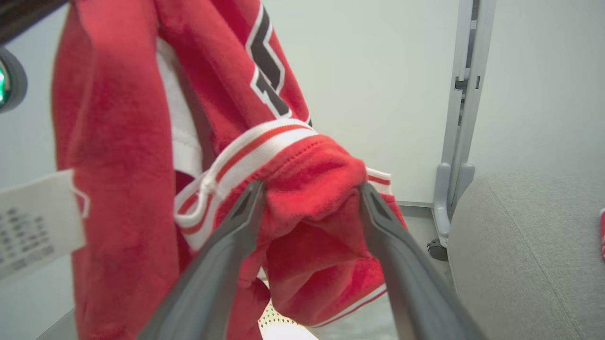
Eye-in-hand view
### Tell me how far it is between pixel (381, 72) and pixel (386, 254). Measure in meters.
Just about 0.729 m.

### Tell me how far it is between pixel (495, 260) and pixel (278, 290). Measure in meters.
Just about 0.369 m.

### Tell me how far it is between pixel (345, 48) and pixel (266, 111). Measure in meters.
Just about 0.697 m.

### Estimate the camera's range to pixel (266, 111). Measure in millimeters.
It's 110 mm away.

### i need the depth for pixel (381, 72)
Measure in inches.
I'd say 27.3 in.

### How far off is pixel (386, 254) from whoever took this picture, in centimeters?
Maybe 7.7 cm.

